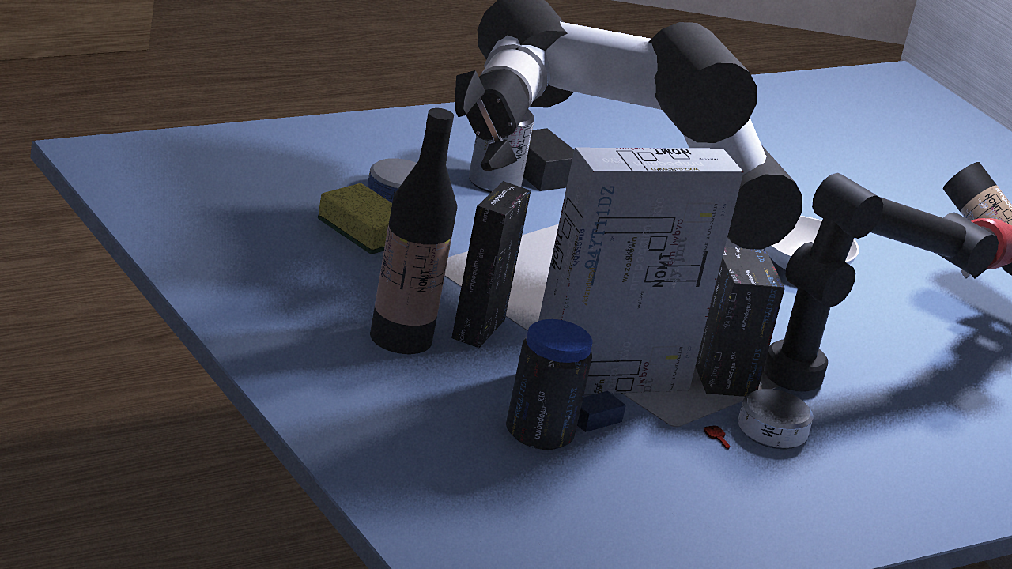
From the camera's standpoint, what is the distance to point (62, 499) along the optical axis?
3639 millimetres

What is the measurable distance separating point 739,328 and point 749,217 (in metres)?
0.198

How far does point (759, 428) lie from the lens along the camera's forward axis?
109.50 inches

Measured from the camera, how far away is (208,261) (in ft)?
9.665

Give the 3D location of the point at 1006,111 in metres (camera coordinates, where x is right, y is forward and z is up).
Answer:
(0.797, 3.775, 0.275)

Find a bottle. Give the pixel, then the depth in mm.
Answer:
(417, 246), 2762 mm

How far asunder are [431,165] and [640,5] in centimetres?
323.5

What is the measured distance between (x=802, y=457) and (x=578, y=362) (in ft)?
1.048

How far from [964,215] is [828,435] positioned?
1.564 feet

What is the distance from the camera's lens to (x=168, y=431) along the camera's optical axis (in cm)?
385.5

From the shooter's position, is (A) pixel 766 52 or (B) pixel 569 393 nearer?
(B) pixel 569 393

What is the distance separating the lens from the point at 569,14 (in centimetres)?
575.6

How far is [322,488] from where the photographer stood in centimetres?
255.4

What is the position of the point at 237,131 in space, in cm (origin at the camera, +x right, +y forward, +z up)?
(-37.1, 328.1, 21.2)

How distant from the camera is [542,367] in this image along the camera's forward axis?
8.676 feet

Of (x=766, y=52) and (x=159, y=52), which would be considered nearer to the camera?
(x=159, y=52)

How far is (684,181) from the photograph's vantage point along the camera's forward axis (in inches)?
106.63

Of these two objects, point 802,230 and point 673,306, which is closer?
point 673,306
